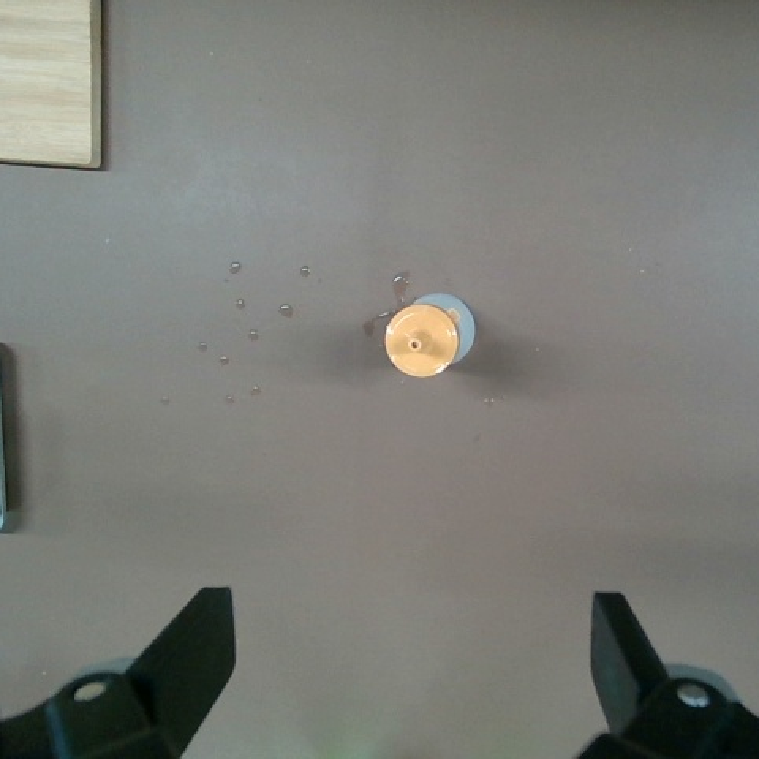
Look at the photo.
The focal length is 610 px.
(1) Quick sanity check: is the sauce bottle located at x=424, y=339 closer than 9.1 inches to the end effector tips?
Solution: No.
